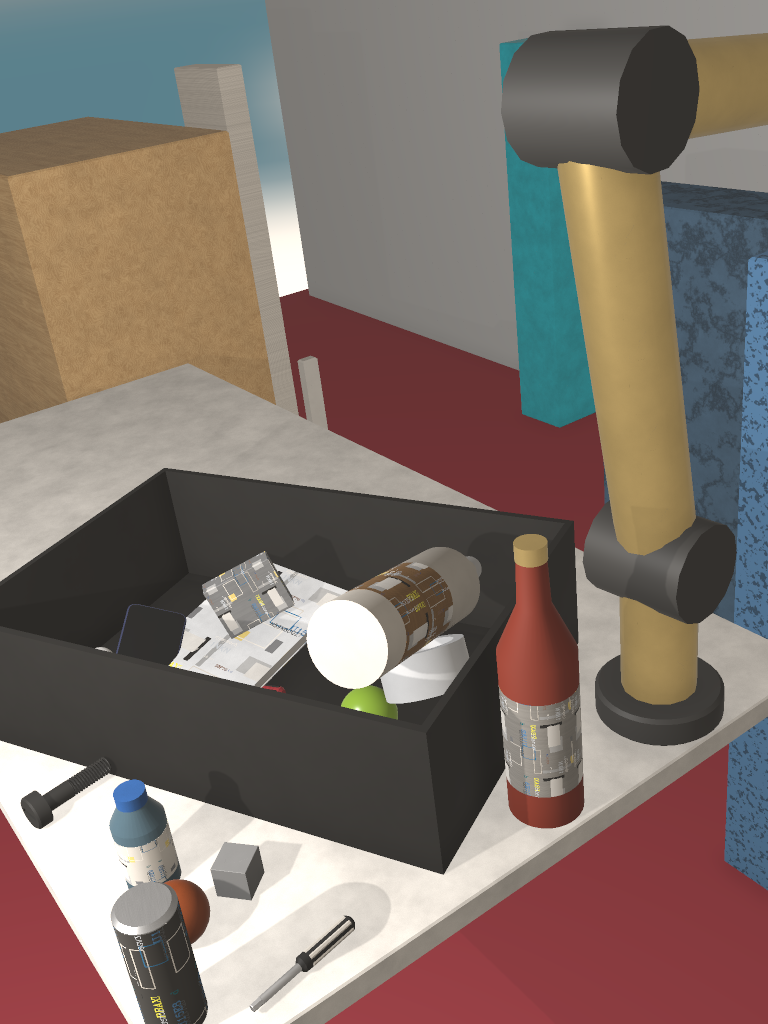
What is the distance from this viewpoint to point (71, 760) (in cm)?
122.7

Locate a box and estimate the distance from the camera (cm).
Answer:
(248, 595), 130.7 cm

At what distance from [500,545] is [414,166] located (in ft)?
12.707

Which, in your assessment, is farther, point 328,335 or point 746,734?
point 328,335

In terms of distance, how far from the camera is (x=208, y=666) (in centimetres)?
129.9

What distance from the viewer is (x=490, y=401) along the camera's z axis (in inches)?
173.63

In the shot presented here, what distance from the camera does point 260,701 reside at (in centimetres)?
102.2

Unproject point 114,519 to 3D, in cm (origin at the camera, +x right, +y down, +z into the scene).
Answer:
(-35.7, 1.0, 142.5)

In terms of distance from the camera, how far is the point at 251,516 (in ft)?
4.819

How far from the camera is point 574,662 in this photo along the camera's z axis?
3.220 ft

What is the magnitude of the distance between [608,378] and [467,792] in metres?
0.418

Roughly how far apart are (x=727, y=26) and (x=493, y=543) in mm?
2582

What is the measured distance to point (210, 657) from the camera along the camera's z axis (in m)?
1.312

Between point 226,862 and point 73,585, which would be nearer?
point 226,862

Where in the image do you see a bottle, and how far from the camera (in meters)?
(540,698), 0.979 meters

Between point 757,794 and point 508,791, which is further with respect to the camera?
point 757,794

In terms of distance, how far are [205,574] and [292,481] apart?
0.315 meters

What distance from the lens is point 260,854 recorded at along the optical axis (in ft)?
3.390

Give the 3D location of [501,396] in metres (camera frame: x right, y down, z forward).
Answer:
(0.486, -0.477, 4.444)
